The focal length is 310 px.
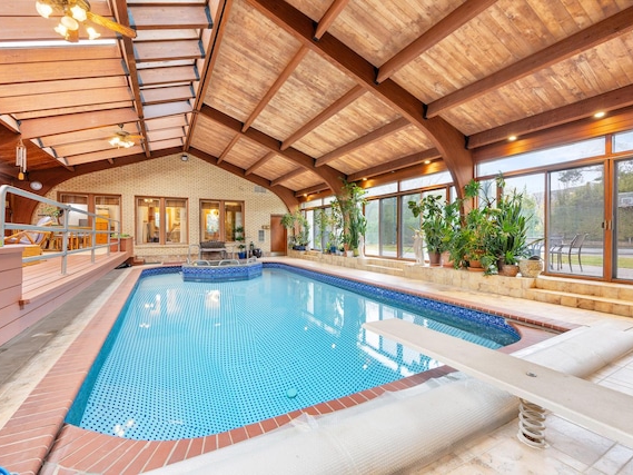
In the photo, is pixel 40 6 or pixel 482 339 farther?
pixel 482 339

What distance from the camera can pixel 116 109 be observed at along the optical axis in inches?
278

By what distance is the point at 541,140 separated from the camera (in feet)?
17.3

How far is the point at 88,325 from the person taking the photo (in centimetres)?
336

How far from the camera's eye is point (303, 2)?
13.4ft

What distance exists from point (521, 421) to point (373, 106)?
230 inches

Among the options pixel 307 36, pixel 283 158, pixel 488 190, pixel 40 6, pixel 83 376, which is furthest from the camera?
pixel 283 158

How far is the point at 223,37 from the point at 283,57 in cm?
104

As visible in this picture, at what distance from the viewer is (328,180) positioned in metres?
9.74

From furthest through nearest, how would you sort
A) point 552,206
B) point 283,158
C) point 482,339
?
point 283,158 > point 552,206 > point 482,339

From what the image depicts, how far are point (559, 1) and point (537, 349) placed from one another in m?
3.64

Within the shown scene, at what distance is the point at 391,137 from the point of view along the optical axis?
7.16 meters

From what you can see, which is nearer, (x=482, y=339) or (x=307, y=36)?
(x=482, y=339)

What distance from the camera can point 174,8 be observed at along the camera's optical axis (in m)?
4.50

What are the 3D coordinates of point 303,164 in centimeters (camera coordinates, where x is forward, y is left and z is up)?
(926, 39, 223)

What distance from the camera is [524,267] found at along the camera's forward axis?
500 cm

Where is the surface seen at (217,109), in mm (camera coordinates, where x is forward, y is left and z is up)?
(8145, 2608, 3390)

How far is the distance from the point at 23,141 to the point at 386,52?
25.2 ft

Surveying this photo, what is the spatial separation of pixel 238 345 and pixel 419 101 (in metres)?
5.00

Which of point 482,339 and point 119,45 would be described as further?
point 119,45

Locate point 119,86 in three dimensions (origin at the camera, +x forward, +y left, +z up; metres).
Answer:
(6.02, 3.82, 2.94)

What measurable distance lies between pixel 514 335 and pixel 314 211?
1027cm

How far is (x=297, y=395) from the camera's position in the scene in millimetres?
2461
